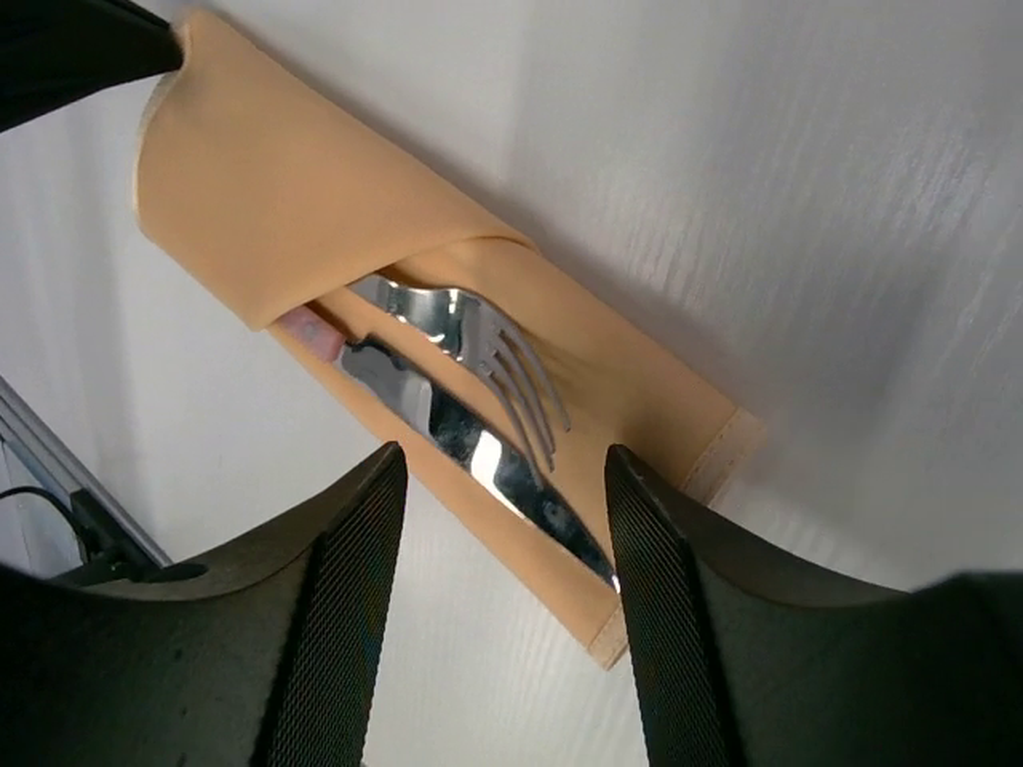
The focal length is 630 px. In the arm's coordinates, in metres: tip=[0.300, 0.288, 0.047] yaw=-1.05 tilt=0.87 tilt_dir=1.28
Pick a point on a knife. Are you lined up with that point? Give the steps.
Knife: at (438, 416)
Going straight down, the gripper lands at: (545, 437)
Gap right in the image ≈ -0.044 m
Gap up in the image ≈ -0.006 m (measured parallel to the ground, though from here the point appears above the landing spot)
Image right, in the arm's axes = (cos(yaw), sin(yaw)) = (cos(-1.05), sin(-1.05)) = (0.498, -0.867)
Image up, in the arm's axes = (-sin(yaw), cos(yaw)) = (0.867, 0.498)
Move = gap right · image right + gap up · image up = -0.044 · (0.498, -0.867) + (-0.006) · (0.867, 0.498) = (-0.027, 0.035) m
Target = tip + move = (0.300, 0.288) + (-0.027, 0.035) = (0.273, 0.323) m
Distance to move = √((-0.027)² + 0.035²) = 0.044 m
Lined up (within 0.02 m)? 0.044 ≥ 0.02, so no
